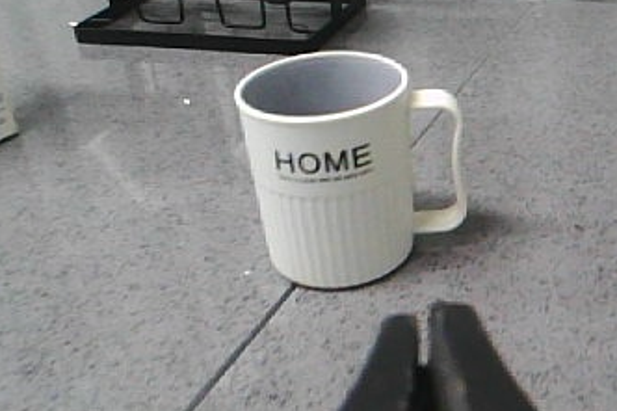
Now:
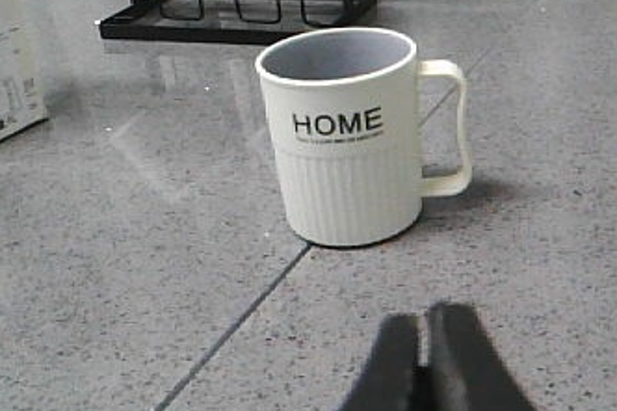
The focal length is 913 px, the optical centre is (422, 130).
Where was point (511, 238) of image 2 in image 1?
[510, 280]
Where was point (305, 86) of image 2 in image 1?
[288, 122]
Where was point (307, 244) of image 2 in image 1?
[291, 285]
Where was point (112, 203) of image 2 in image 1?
[83, 233]
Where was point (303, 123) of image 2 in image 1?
[286, 161]
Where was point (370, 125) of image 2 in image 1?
[358, 163]
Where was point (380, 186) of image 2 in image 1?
[369, 225]
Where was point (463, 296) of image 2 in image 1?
hidden
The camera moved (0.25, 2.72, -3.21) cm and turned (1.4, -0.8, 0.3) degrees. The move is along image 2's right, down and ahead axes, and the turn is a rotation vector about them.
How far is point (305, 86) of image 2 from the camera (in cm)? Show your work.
Match in image 1: (288, 122)
Lens distortion: small
With the camera's turn undone = (288, 122) rotated by (-1.4, 0.8, -0.3) degrees = (301, 145)
Disparity in y = 145 - 86 = 59 px
Pixels from centre = 145 - 130 = 15 px
Depth = (focal length * move down - pixels from centre * move ahead) / disparity = (913 * 2.72 - 15 * (-3.21)) / 59 = (2483.36 - (-48.15)) / 59 = 2531.51 / 59 = 42.9 cm
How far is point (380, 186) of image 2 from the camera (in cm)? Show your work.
Match in image 1: (369, 225)
Lens distortion: small
With the camera's turn undone = (369, 225) rotated by (-1.4, 0.8, -0.3) degrees = (382, 248)
Disparity in y = 248 - 186 = 62 px
Pixels from centre = 248 - 130 = 118 px
Depth = (focal length * move down - pixels from centre * move ahead) / disparity = (913 * 2.72 - 118 * (-3.21)) / 62 = (2483.36 - (-378.78)) / 62 = 2862.14 / 62 = 46.2 cm
